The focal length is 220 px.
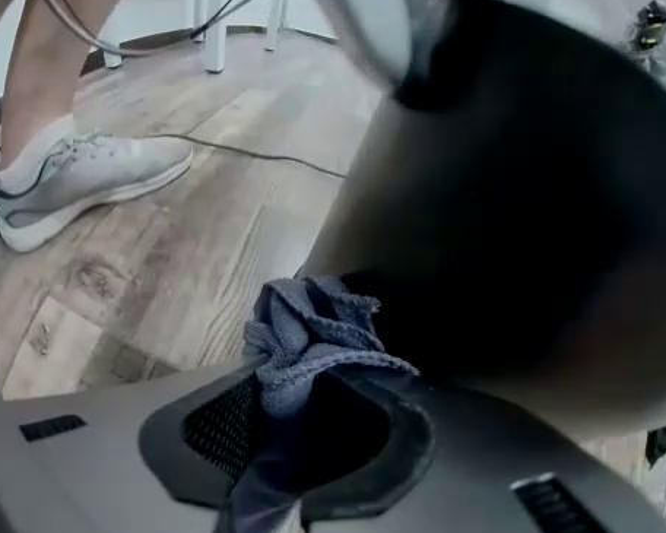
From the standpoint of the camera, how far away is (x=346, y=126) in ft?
1.79

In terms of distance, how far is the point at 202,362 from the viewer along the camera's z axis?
0.18 metres

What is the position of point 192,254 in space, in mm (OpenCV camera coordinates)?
(-164, -12, 225)

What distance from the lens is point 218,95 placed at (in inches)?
17.78

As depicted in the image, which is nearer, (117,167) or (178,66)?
(117,167)

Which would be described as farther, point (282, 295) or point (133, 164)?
point (133, 164)

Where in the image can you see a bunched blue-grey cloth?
(308,342)

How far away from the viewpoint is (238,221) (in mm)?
273

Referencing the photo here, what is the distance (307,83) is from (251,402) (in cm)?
97.8

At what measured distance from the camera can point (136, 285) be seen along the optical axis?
0.597ft

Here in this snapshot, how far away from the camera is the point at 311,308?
0.354ft

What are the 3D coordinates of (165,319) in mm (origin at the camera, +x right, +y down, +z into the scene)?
(-165, 57, 181)

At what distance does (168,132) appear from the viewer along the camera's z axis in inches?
12.45

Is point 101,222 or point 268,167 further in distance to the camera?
point 268,167

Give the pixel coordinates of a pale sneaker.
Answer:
(83, 175)

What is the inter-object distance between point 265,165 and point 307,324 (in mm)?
337

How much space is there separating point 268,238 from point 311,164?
0.668 ft

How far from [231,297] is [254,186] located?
187 millimetres

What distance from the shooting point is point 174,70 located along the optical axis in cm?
49.6
